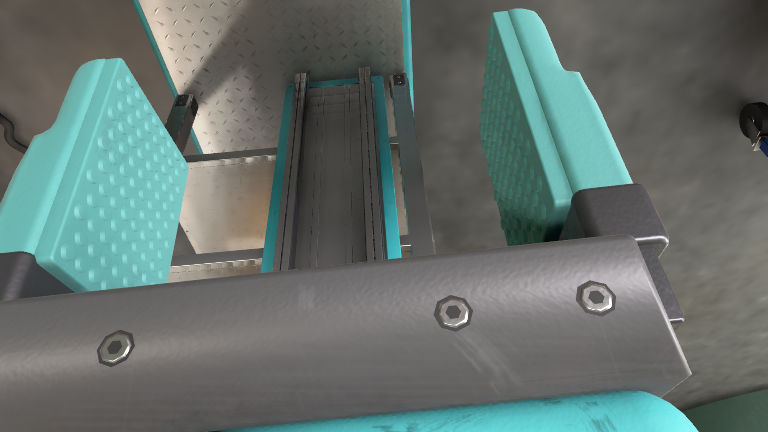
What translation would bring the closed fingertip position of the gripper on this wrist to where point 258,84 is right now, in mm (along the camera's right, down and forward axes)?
(-270, -270, 1038)

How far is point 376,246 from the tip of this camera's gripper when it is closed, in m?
0.65

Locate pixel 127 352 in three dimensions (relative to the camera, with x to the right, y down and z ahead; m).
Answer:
(-0.033, 0.017, 0.065)

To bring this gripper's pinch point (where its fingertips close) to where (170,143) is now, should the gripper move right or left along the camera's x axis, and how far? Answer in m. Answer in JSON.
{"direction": "left", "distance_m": 0.039}

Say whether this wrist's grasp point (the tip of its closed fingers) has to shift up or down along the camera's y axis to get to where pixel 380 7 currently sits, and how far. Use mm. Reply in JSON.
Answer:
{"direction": "up", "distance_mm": 400}

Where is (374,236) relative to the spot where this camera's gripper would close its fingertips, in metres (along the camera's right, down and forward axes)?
(0.001, 0.061, 0.657)

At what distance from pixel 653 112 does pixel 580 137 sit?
1.58 m

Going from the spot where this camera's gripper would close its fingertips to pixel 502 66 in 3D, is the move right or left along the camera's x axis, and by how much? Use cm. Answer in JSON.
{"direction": "right", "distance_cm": 4.0}

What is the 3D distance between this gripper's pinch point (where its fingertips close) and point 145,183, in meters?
0.05

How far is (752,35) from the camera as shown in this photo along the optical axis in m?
1.30

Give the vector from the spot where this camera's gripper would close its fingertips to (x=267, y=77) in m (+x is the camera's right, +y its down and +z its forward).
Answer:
(-0.247, -0.283, 1.027)

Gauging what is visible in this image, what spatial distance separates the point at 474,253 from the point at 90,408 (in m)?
0.05

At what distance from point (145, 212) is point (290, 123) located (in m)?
0.92

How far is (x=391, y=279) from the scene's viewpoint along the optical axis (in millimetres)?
68

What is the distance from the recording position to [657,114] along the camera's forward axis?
1466 millimetres

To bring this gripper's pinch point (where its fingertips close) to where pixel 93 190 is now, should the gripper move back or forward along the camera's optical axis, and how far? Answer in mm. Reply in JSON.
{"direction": "back", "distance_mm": 30}

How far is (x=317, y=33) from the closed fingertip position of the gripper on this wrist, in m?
1.03

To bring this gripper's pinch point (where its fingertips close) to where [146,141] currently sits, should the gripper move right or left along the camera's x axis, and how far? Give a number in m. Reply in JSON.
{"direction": "left", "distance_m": 0.040}

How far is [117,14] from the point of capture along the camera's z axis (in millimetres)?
1173

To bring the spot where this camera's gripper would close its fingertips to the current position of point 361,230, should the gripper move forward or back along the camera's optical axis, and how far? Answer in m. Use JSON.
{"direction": "forward", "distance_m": 0.713}
